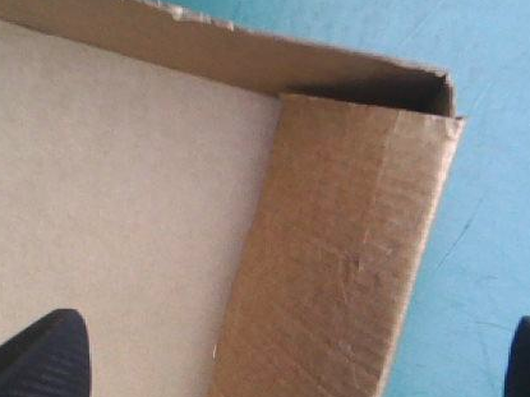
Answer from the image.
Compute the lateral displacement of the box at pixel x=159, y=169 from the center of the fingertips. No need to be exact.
6 cm to the left
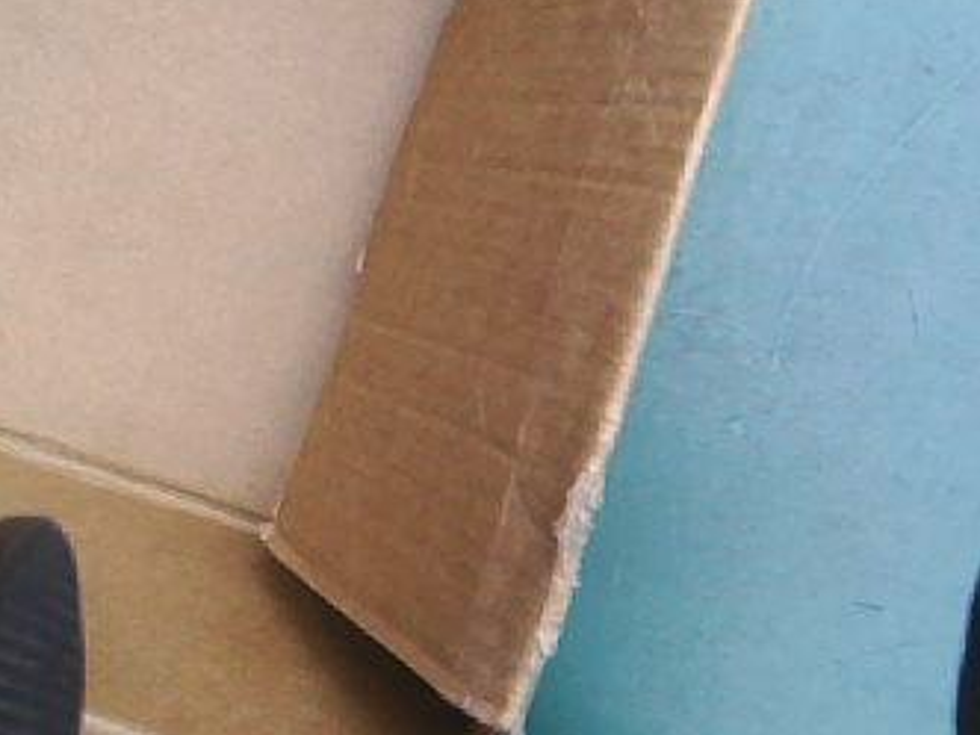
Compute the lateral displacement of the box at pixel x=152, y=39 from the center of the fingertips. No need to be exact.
8 cm to the left
